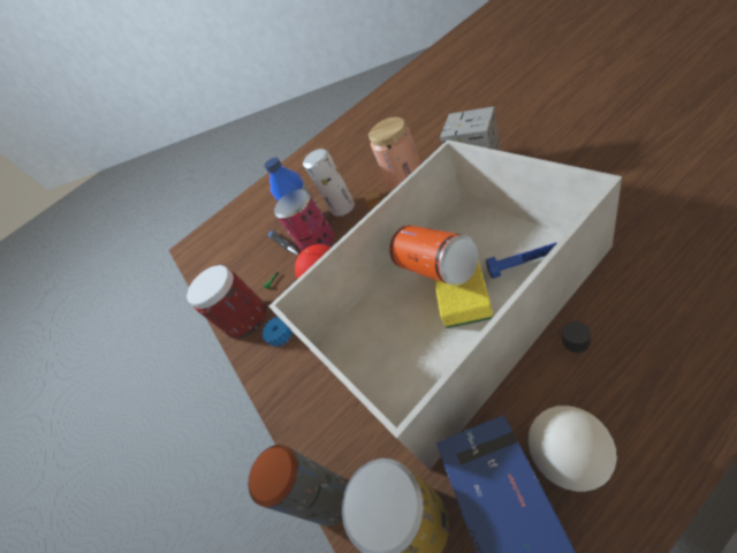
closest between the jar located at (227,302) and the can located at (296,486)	The can.
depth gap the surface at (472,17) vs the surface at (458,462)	32.6 inches.
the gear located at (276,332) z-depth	24.4 inches.
